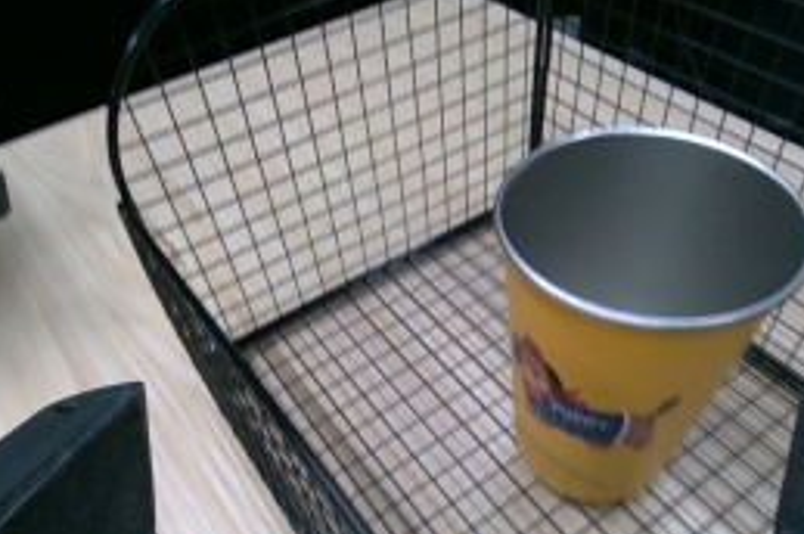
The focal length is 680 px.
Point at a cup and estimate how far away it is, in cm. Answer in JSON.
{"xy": [641, 343], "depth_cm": 16.6}
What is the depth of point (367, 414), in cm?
29.5
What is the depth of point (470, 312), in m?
0.33
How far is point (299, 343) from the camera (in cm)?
32.3
